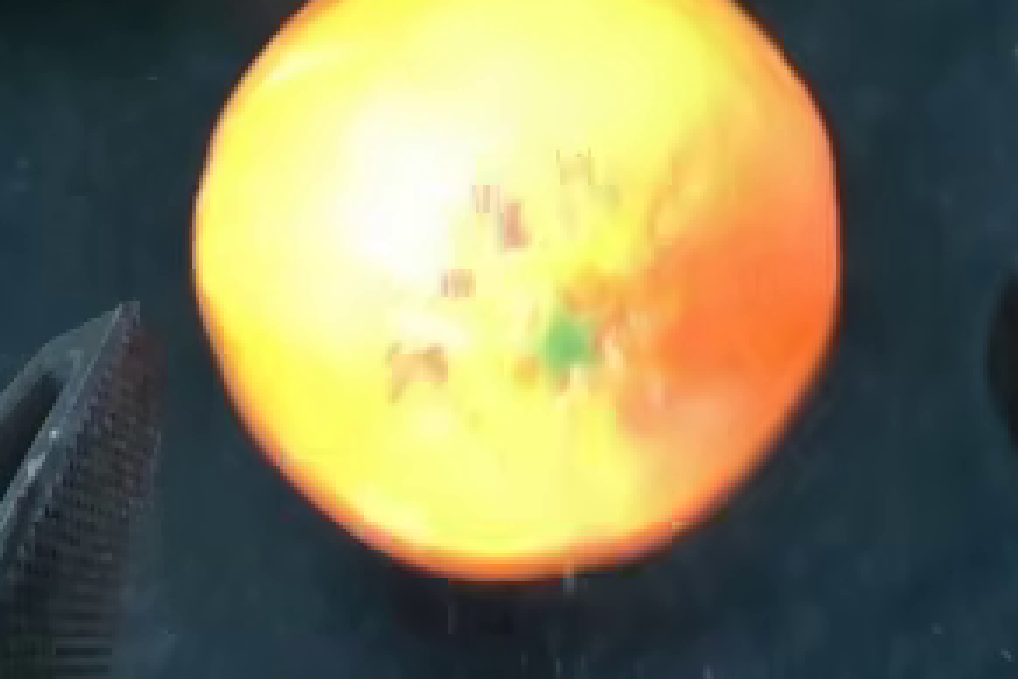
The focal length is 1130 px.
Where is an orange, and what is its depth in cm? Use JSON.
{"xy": [515, 215], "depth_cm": 9.8}
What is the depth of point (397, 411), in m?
0.105
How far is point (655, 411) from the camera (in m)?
0.107
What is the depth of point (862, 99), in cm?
16.6
